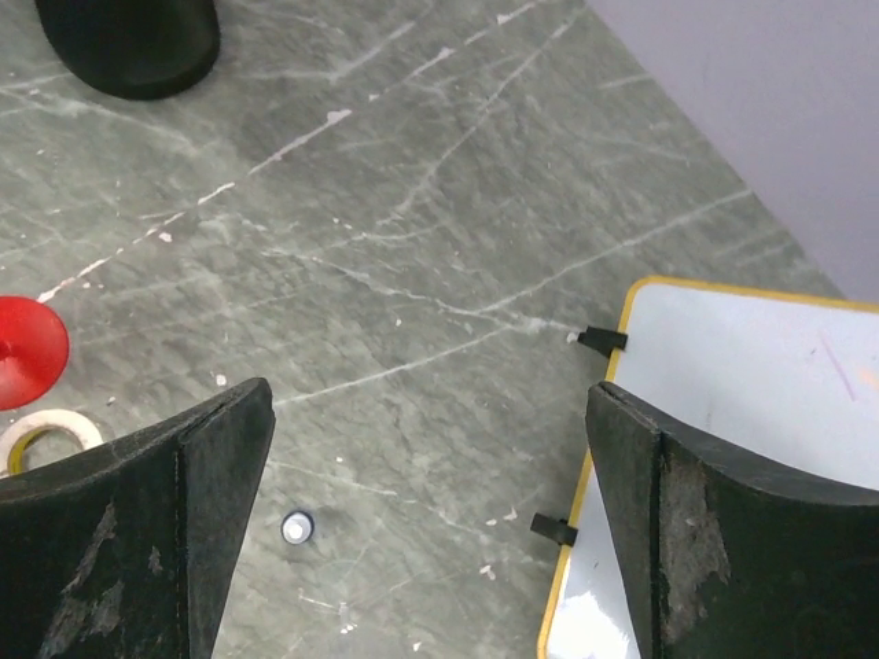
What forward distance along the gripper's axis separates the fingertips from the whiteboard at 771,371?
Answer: It's 13.0 centimetres.
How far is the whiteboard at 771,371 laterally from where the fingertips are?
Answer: Close to 22.5 centimetres to the right.
